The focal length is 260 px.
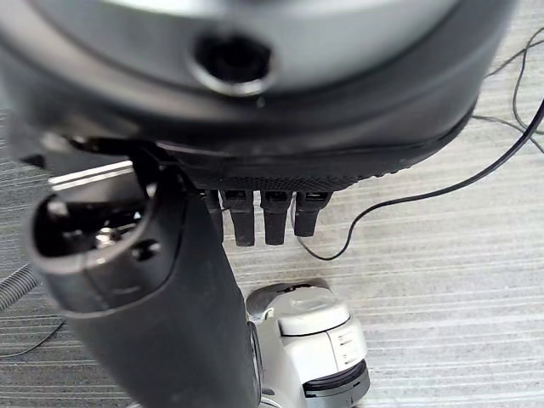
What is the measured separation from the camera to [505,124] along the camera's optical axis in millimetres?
565

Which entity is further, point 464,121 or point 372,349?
point 372,349

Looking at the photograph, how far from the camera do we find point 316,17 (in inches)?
1.92

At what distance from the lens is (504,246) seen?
550 millimetres

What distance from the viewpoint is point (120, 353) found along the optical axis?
6.2 cm

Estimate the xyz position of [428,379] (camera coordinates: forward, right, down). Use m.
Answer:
(0.559, 0.344, 0.364)

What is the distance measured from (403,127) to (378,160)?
11mm

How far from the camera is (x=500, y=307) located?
54.3cm

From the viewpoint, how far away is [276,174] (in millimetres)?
77

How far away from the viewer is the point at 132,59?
0.05m

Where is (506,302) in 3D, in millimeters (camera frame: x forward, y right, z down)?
(541, 499, 190)

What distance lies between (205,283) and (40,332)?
1.02 metres

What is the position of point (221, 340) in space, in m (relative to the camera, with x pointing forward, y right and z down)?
(0.082, -0.016, 0.041)

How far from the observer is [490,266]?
0.55m

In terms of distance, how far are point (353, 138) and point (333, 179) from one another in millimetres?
23

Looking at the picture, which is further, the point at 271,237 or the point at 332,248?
the point at 332,248

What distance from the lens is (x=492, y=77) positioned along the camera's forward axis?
0.57 metres

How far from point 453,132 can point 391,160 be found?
0.02m

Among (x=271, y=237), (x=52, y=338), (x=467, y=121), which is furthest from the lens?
(x=52, y=338)

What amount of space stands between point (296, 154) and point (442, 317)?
2.173 ft

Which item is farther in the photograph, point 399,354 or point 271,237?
point 399,354

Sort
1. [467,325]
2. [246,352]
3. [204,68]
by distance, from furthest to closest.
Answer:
[467,325], [246,352], [204,68]
